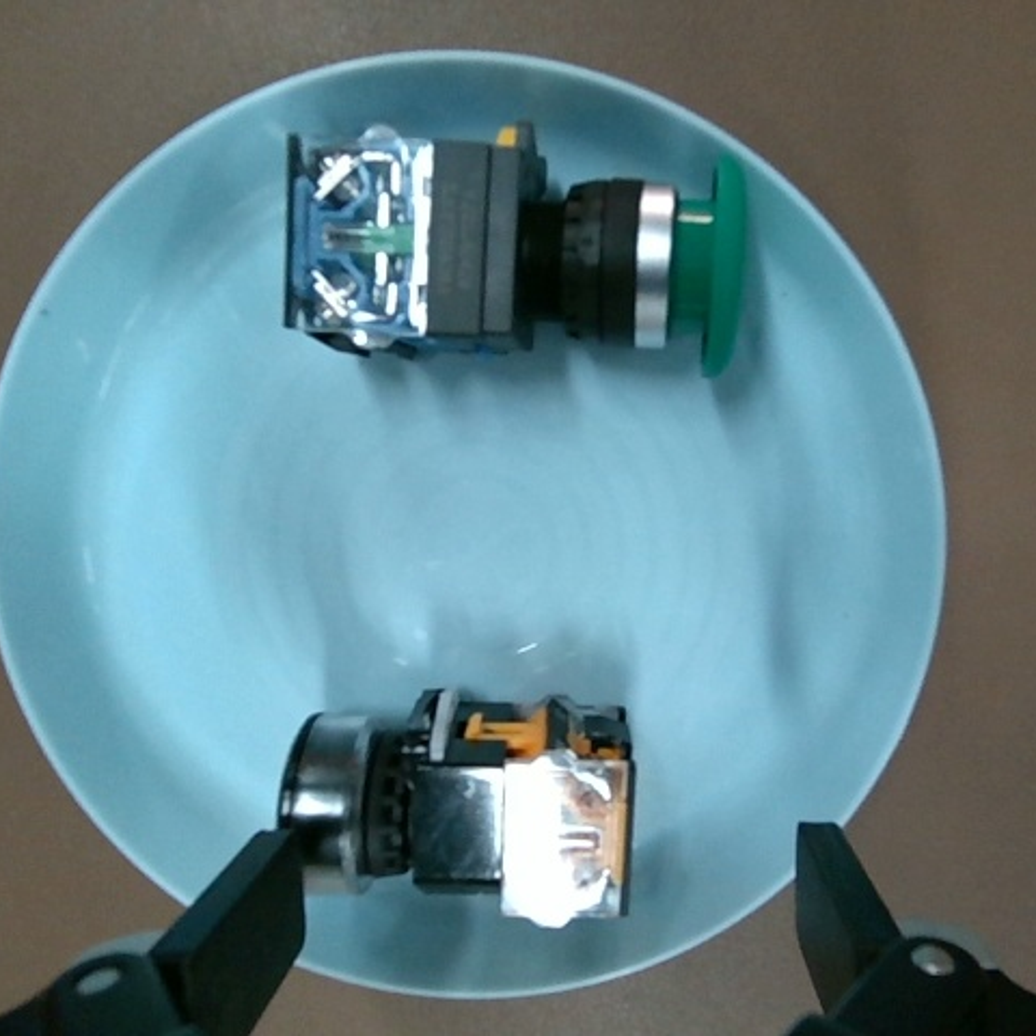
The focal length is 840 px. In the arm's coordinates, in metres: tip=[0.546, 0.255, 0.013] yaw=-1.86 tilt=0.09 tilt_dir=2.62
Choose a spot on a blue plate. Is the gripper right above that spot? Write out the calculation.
Blue plate: pixel (104, 409)
Going straight down, the gripper lands at: (554, 843)
Gap right in the image ≈ -0.091 m
Gap up in the image ≈ 0.086 m
Image right, in the arm's axes = (cos(yaw), sin(yaw)) = (cos(-1.86), sin(-1.86)) = (-0.285, -0.958)
Image up, in the arm's axes = (-sin(yaw), cos(yaw)) = (0.958, -0.285)
Move = gap right × image right + gap up × image up = -0.091 × (-0.285, -0.958) + 0.086 × (0.958, -0.285) = (0.108, 0.063) m
Goal = tip + move = (0.546, 0.255) + (0.108, 0.063) = (0.654, 0.318) m
Distance to move = √(0.108² + 0.063²) = 0.125 m
Lined up (within 0.02 m)? 0.125 ≥ 0.02, so no
